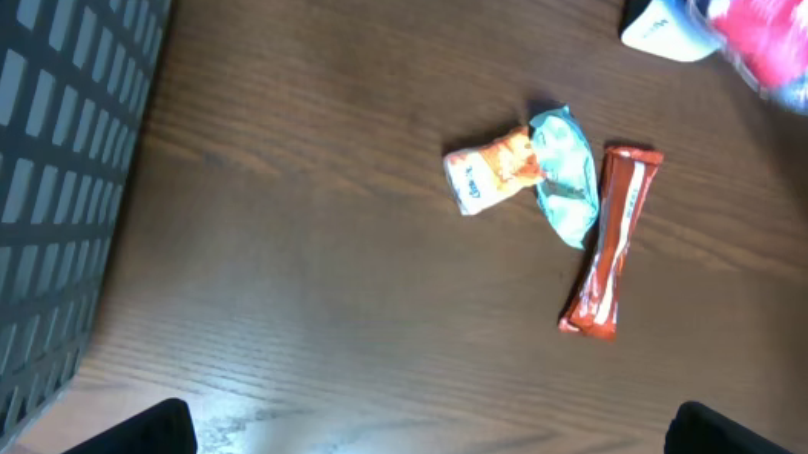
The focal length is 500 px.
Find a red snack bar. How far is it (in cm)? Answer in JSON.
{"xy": [632, 163], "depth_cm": 44.6}
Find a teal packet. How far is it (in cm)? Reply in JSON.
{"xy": [568, 189], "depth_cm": 41.0}
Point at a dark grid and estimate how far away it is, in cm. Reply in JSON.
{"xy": [32, 177], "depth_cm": 20.7}
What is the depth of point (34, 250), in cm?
22.6
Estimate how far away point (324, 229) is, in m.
0.41
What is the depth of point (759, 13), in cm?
29.5
